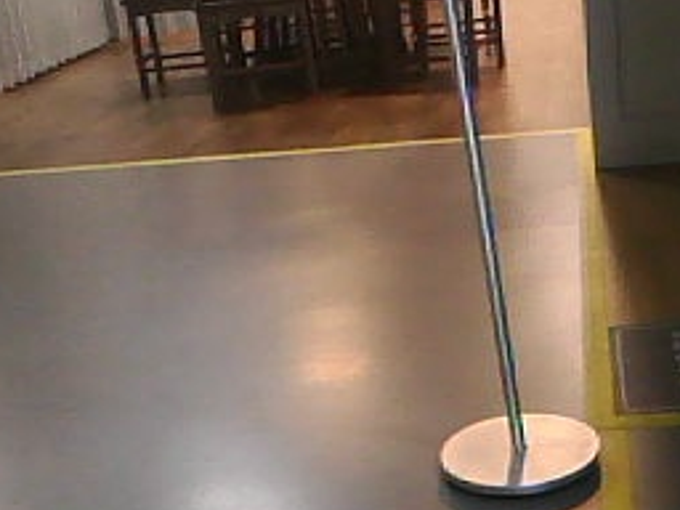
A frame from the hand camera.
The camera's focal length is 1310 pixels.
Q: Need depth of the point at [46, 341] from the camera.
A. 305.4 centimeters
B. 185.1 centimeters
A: A
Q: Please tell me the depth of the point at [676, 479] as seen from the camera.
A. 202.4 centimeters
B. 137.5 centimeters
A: A
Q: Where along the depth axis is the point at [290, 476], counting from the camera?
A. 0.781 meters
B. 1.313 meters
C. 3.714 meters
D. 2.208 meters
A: D
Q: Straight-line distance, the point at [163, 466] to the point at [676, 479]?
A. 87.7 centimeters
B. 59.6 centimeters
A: A
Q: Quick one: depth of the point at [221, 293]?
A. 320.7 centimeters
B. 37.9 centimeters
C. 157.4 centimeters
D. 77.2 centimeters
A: A
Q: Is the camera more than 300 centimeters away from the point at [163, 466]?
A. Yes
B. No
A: B
